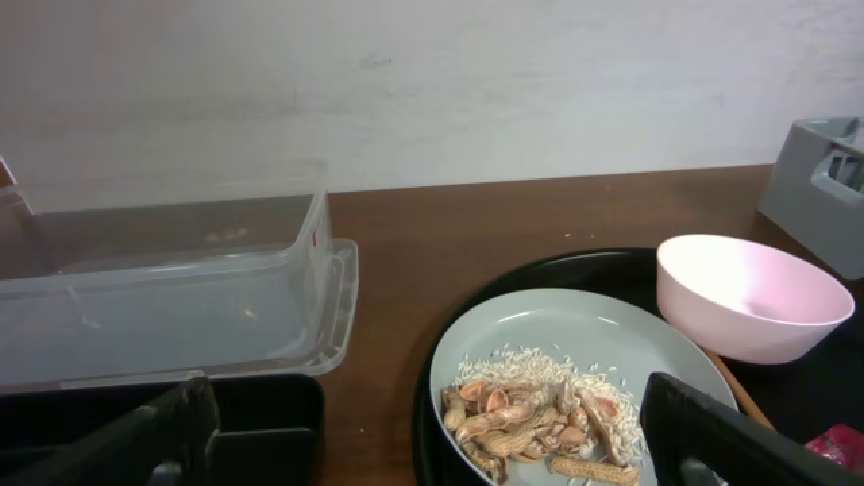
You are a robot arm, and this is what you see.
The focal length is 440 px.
Compute the distance from the fingertips to the plate at (601, 331). Tell me briefly. My estimate: 28.1 centimeters.
How much space is there between your fingertips and the shallow black tray at (805, 392)? Answer in a sentence. The fingertips are 32.0 centimeters from the shallow black tray at (805, 392).
